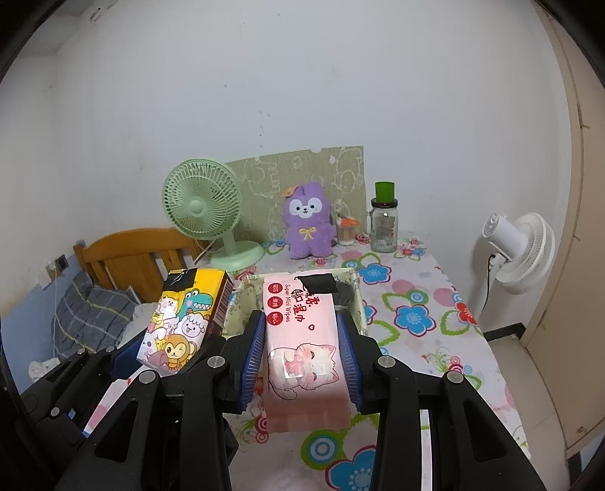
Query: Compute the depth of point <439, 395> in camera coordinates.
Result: 6.1 cm
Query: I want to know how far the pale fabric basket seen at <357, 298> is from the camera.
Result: 31.9 cm
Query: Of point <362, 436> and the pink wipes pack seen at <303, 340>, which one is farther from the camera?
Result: point <362, 436>
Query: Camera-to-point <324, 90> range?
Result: 54.9 cm
